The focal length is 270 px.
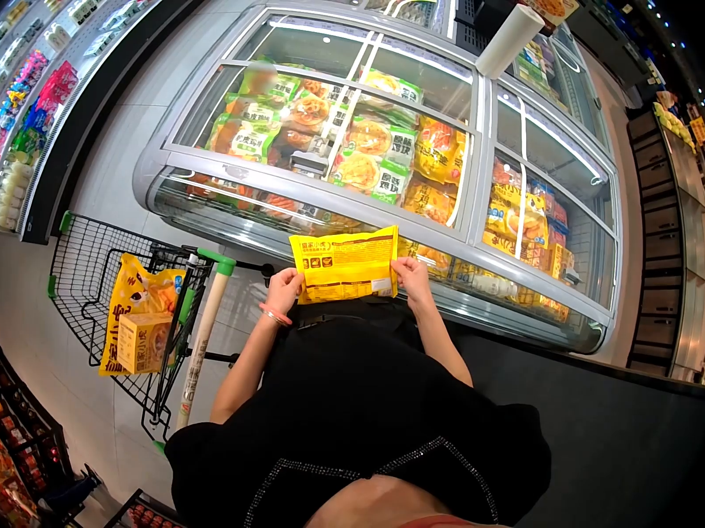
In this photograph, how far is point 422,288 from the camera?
0.494m

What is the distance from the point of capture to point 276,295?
0.474 m

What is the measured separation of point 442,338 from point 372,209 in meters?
0.300

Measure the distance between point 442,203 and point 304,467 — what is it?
102.2cm

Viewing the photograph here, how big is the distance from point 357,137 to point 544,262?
970mm

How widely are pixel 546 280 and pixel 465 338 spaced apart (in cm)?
51.7

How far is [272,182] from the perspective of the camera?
0.534 metres

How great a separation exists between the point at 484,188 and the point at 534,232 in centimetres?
53.6

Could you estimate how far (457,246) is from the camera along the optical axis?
0.587m

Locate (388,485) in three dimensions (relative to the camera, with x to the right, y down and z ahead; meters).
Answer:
(0.030, 0.162, 0.148)

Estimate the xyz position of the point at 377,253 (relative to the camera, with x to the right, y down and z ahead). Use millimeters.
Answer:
(50, -21, 535)

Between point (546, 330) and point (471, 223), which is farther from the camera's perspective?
point (546, 330)

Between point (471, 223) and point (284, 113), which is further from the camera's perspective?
point (284, 113)

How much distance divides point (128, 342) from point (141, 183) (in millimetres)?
416

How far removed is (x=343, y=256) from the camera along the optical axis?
1.721ft

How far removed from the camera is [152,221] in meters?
1.288

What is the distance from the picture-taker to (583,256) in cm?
94.9

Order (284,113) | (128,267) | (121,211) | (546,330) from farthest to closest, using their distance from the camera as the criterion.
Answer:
(284,113)
(121,211)
(546,330)
(128,267)

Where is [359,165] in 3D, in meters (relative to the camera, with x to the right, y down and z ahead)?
(0.026, -0.300, 0.789)

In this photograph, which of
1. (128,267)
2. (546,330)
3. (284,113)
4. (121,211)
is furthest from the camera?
(284,113)

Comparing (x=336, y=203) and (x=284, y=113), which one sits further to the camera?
(x=284, y=113)

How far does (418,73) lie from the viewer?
1.032m

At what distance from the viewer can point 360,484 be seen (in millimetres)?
150
